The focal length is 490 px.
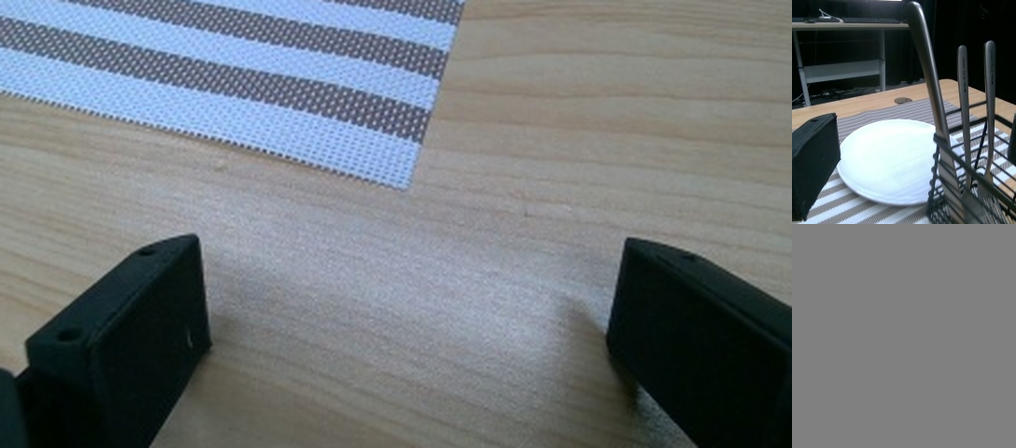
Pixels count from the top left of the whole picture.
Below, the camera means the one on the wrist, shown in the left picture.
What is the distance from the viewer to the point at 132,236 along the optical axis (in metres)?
0.108

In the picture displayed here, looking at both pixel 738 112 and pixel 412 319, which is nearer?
pixel 412 319

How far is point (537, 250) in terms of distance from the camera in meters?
0.113

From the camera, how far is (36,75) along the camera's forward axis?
0.130 meters

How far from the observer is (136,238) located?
4.24 inches

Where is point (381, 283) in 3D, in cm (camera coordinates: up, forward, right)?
(-1.3, 10.6, -0.3)

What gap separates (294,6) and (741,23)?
134 mm

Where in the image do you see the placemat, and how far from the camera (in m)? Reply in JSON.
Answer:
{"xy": [338, 116], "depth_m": 0.128}

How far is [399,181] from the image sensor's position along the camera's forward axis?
0.119 meters

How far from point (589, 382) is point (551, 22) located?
10.6 centimetres

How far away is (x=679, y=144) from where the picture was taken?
130 mm

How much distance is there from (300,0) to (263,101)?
4.1 centimetres

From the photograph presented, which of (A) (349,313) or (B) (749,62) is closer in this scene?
(A) (349,313)

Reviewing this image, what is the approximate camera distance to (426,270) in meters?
0.109

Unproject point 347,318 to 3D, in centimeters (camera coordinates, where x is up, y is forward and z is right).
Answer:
(-2.0, 10.2, -1.0)

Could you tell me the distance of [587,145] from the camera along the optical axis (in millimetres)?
128

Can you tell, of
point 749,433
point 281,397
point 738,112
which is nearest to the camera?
point 749,433

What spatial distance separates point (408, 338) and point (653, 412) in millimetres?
49
